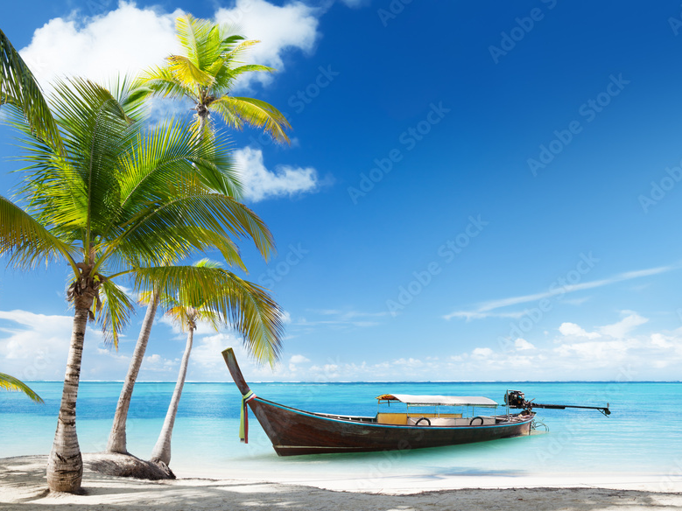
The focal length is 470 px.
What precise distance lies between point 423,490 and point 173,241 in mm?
6268

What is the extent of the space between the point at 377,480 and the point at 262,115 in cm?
919

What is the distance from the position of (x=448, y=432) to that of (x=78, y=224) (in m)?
14.5

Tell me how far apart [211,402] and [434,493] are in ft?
188

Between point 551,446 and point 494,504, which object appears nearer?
point 494,504

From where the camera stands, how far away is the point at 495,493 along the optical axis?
6.65m

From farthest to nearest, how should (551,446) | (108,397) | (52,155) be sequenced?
(108,397), (551,446), (52,155)

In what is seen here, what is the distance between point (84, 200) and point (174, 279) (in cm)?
170

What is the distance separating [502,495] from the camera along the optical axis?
642cm

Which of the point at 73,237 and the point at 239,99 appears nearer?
the point at 73,237

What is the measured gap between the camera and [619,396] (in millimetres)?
71689

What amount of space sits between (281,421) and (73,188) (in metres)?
9.98

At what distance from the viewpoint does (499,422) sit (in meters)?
19.4

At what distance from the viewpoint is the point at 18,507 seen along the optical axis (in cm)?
534

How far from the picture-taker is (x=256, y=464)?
1421 centimetres

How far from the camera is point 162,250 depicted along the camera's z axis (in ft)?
23.5

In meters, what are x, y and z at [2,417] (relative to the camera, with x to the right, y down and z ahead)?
(-24.51, 11.73, 33.67)

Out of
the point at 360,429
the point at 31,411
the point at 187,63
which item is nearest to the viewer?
the point at 187,63

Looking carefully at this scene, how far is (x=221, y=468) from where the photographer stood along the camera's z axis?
535 inches

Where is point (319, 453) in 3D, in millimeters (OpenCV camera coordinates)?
(-705, 6281, 14831)

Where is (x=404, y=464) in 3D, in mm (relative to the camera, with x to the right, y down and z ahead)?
(1859, 6196, 13913)

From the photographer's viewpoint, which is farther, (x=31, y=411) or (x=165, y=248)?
(x=31, y=411)

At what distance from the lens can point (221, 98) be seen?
11.6m
